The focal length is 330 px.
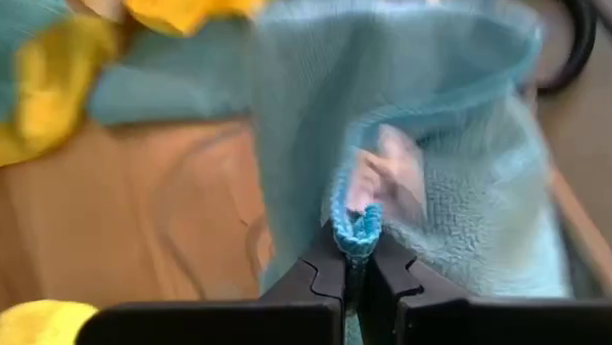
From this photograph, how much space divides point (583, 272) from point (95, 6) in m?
0.364

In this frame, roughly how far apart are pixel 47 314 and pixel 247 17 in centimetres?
22.5

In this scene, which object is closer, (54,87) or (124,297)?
(124,297)

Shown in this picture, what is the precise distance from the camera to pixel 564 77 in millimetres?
1142

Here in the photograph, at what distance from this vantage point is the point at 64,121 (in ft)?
0.831

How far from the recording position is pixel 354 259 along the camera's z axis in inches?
3.14

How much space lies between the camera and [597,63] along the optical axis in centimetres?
122.8

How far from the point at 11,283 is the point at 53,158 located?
0.294 ft

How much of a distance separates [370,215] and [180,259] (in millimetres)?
179

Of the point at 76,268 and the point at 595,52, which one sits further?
the point at 595,52

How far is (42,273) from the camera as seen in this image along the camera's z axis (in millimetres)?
230

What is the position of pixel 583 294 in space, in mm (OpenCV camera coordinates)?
(182, 80, 207)

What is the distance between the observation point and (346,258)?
0.077 metres

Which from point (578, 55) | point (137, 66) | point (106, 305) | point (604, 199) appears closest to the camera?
point (106, 305)

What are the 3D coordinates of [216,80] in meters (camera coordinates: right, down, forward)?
(-0.068, -0.070, 0.257)

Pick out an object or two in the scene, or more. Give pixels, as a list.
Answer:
- teal-blue towel [357, 225]

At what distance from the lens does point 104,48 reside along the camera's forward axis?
257 mm

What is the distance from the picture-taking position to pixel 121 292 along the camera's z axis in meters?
0.225
